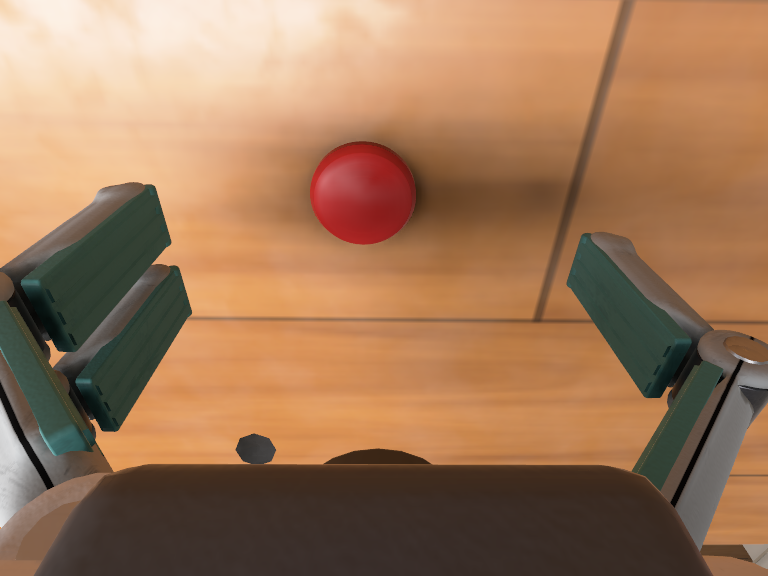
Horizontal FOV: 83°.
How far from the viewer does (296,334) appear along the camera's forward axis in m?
0.23

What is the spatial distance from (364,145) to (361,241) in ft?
0.13

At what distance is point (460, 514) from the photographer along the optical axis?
0.02m

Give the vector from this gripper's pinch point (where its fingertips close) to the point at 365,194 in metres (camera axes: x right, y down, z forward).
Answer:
(-0.005, -0.027, 0.041)

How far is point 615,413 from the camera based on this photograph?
0.879 ft

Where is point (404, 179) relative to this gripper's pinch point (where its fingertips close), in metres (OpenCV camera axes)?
(0.010, -0.033, 0.039)

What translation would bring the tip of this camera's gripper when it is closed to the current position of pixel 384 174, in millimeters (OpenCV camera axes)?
(2, -34, 36)

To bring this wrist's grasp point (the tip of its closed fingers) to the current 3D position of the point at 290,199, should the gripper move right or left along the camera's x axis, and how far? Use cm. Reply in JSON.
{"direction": "left", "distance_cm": 3.7}

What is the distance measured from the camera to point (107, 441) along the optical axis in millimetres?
279

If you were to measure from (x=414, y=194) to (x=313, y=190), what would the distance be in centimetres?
4.1

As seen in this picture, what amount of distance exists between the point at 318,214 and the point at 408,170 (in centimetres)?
4.1

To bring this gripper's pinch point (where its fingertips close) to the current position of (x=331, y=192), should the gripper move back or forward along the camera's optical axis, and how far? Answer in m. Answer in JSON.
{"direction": "forward", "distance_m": 0.040}

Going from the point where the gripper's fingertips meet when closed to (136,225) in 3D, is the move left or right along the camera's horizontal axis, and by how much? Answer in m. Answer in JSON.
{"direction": "left", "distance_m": 0.060}

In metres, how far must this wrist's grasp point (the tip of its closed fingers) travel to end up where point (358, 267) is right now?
0.07

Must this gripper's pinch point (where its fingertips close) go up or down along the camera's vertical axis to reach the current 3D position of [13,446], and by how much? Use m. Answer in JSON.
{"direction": "down", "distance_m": 0.029}

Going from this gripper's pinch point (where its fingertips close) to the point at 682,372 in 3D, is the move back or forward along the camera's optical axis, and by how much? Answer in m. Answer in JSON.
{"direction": "back", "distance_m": 0.037}

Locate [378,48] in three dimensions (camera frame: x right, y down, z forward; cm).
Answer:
(-0.2, -8.4, 15.3)

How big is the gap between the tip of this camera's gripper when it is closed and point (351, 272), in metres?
0.07

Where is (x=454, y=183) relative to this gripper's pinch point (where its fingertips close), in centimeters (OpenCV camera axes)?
(3.2, -3.4, 4.9)

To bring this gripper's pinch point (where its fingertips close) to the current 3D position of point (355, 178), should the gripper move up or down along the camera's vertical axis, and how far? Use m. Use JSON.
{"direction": "up", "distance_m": 0.033}
